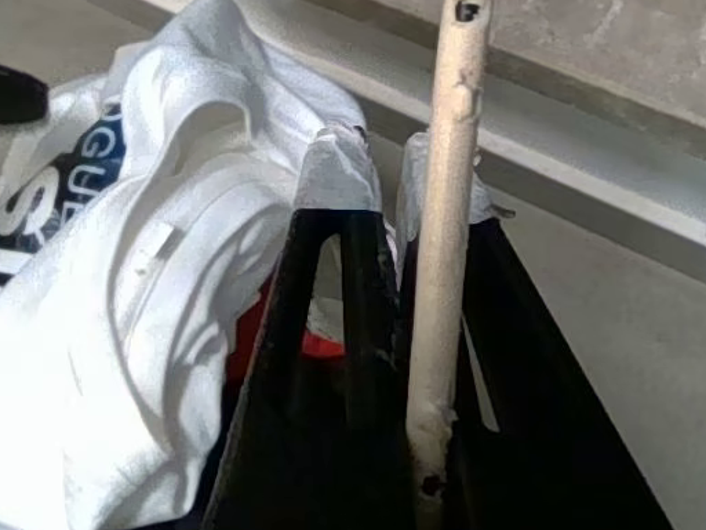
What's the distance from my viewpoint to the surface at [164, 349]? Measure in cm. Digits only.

39.2

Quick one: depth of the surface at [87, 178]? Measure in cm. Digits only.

39.9

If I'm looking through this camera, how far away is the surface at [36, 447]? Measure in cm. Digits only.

40.5

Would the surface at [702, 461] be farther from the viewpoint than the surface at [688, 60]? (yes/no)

Yes.

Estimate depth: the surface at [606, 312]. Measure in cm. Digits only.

78.1

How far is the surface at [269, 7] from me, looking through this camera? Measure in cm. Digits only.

78.1

